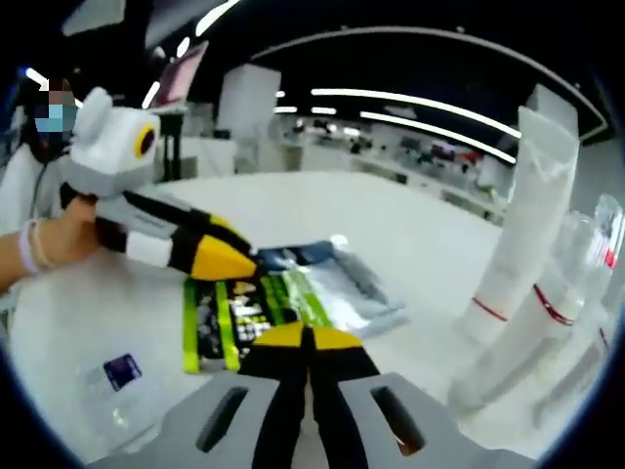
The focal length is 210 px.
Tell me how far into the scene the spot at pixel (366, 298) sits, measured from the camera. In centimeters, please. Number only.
16.7
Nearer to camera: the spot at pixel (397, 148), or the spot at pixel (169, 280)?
spot at pixel (169, 280)
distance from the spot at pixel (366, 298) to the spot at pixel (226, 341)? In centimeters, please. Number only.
11.6
